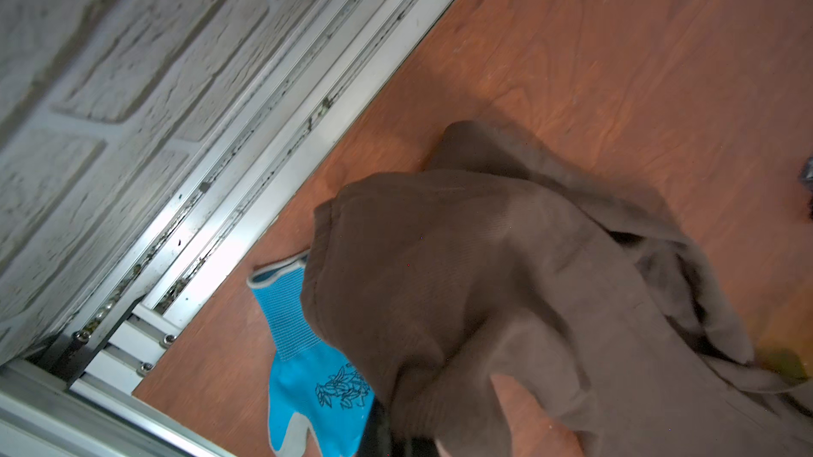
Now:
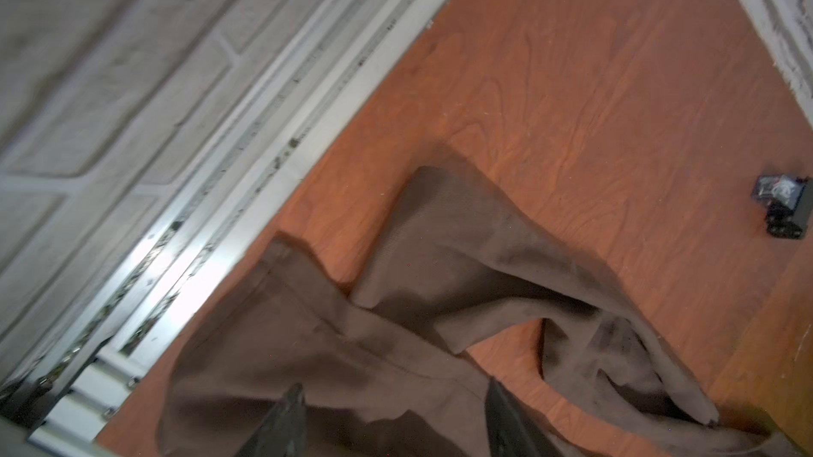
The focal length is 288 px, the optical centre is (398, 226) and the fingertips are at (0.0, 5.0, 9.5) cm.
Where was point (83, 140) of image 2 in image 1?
[126, 82]
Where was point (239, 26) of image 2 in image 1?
out of view
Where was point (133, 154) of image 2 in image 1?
[170, 103]
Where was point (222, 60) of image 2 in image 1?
[262, 3]
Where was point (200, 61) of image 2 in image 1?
[242, 1]
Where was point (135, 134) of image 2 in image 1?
[174, 81]
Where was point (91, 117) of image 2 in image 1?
[134, 55]
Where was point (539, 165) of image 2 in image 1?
[582, 135]
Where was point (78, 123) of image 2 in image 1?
[122, 59]
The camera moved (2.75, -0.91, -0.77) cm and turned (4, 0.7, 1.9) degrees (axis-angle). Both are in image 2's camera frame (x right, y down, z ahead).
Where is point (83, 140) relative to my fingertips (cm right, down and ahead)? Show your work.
Same point in image 1: (126, 82)
Lens distortion: small
Without the rotation = (126, 82) rotated by (-4, -0.7, -1.9) degrees = (124, 114)
Parallax in x = 124 - 83 = 41 px
Pixels from centre = 124 - 398 = -274 px
Depth = (focal length × move right - pixels from centre × move ahead) / parallax = (288 × 2.75 - (-274) × (-0.77)) / 41 = (792 - 210.98) / 41 = 581.02 / 41 = 14.2 cm
Right of the camera ≈ -15.6 cm
Down from the camera ≈ -4.0 cm
Offset = (right, down, depth) - fingertips = (-15.6, -4.0, 14.2) - (0.0, 5.0, 9.5) = (-15.6, -9.0, 4.7) cm
Would the fingertips close on that exact spot? no
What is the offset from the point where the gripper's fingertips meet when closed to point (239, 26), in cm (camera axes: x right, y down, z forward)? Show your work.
Same point in image 1: out of view, so can't triangulate
Depth ≈ 18.9 cm
Right of the camera ≈ -10.5 cm
Down from the camera ≈ -12.3 cm
Offset = (right, down, depth) - fingertips = (-10.5, -12.3, 18.9) - (0.0, 5.0, 9.5) = (-10.5, -17.3, 9.4) cm
Would the fingertips close on that exact spot? no
